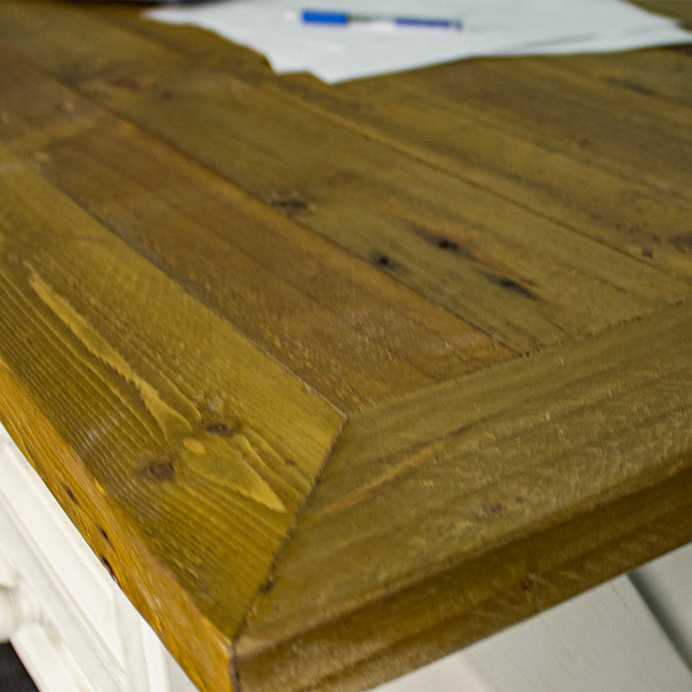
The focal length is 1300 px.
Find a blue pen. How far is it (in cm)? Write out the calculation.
Position in the image: (388, 20)
Edge pixels: (301, 16), (461, 26)
Apparent span = √((461 - 301)² + (26 - 16)²) = 160 px
Physical span ≈ 14.0 cm
Depth = focal length · physical span / apparent span = 1300 · 14.0 / 160 = 113.8 cm
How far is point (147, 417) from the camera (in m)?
0.68
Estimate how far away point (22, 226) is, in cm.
79.3
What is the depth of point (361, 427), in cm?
67.2
